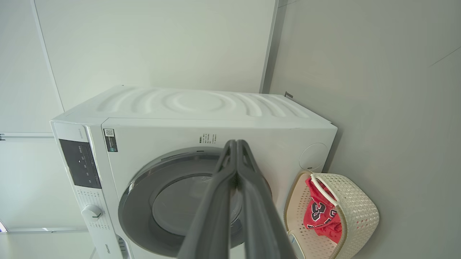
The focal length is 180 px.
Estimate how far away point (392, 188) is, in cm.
41.0
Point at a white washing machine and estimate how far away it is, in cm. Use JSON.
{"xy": [143, 137], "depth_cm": 45.4}
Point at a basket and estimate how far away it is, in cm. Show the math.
Position in the image: (314, 246)
Edge pixels: (284, 215), (378, 215)
Size in pixels = 378 - 284 = 94 px
Real size ≈ 26.5 cm
Distance = focal length * real size / size in pixels = 180 * 26.5 / 94 = 50.7 cm
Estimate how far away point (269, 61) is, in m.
0.977
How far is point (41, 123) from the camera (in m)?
0.918
